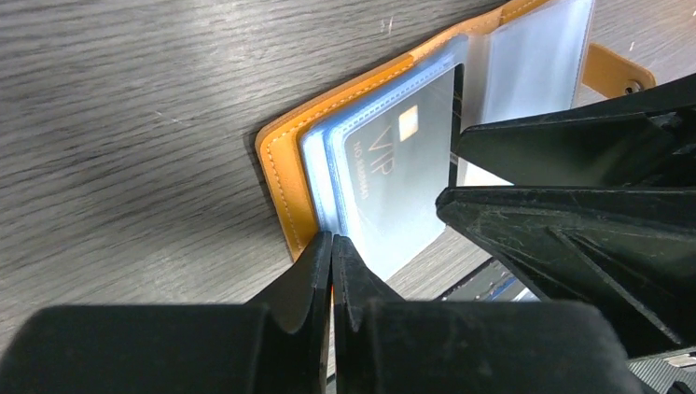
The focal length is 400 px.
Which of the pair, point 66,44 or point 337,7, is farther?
point 337,7

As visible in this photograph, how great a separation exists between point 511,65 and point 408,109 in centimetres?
5.4

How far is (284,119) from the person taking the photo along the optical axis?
11.2cm

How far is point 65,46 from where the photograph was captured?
72 mm

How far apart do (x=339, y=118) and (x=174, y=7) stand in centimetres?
5.3

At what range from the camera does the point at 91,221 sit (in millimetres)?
93

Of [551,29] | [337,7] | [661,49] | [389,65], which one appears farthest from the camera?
[661,49]

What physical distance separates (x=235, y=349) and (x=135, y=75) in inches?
2.87

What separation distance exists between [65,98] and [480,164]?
14.4 centimetres

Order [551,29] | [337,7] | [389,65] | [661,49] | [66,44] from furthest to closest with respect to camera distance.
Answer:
[661,49] > [551,29] > [389,65] > [337,7] > [66,44]

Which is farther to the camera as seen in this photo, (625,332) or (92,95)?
(625,332)

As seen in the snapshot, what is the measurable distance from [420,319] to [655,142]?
146 millimetres

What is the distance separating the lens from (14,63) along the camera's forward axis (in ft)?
0.226

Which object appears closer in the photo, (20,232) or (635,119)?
(20,232)

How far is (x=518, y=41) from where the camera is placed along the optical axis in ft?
0.504

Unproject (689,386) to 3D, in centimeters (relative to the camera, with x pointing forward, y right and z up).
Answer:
(67.3, 55.7, -30.8)

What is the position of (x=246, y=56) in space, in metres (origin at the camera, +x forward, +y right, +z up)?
(0.097, -0.025, 0.034)

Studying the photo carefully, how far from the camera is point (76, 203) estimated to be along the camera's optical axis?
3.50 inches

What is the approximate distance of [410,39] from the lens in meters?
0.130

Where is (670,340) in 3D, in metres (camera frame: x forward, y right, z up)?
(0.125, 0.098, -0.044)

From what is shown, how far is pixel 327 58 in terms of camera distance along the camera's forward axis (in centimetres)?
11.3

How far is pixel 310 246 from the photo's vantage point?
126 millimetres
